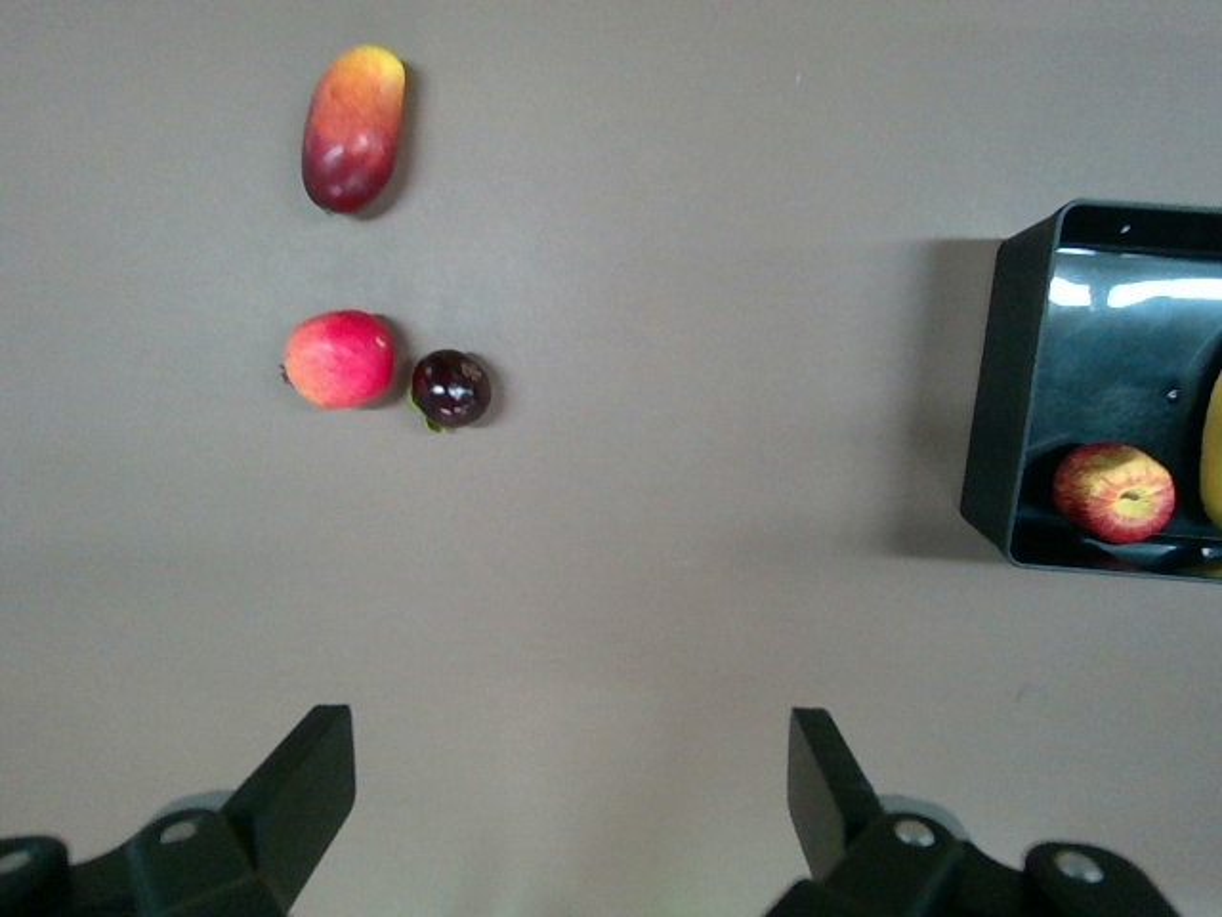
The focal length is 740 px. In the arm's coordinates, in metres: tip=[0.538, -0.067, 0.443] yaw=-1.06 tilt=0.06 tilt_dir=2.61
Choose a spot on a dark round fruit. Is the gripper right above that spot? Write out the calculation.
Dark round fruit: pixel (451, 390)
Going straight down, the gripper lands at: (634, 477)
Error right in the picture ≈ -0.133 m
Error up in the picture ≈ 0.074 m
Picture right, in the arm's axes = (cos(yaw), sin(yaw)) = (cos(-1.06), sin(-1.06)) = (0.489, -0.872)
Picture up, in the arm's axes = (-sin(yaw), cos(yaw)) = (0.872, 0.489)
Move = error right · picture right + error up · picture up = -0.133 · (0.489, -0.872) + 0.074 · (0.872, 0.489) = (-0.001, 0.152) m
Target = tip + move = (0.538, -0.067) + (-0.001, 0.152) = (0.537, 0.085) m
Distance to move = √((-0.001)² + 0.152²) = 0.152 m
Lined up (within 0.02 m)? 0.152 ≥ 0.02, so no
